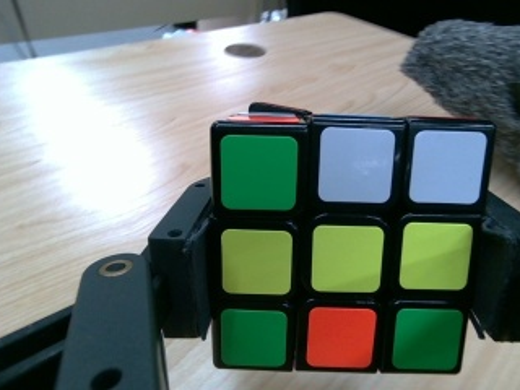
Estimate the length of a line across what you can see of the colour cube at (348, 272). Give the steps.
Actual span ≈ 6.2 cm
Edge pixels: (345, 368), (353, 115)
Span in the image = sqrt((353 - 345)^2 + (368 - 115)^2) = 253 px
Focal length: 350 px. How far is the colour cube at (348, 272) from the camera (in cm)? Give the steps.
Distance = focal length * actual span / span in the image = 350 * 6.2 / 253 = 8.6 cm
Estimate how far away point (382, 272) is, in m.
0.083
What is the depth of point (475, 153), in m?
0.077
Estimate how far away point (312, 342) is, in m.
0.086
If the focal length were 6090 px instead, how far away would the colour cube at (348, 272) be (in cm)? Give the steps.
Distance = focal length * actual span / span in the image = 6090 * 6.2 / 253 = 149.2 cm
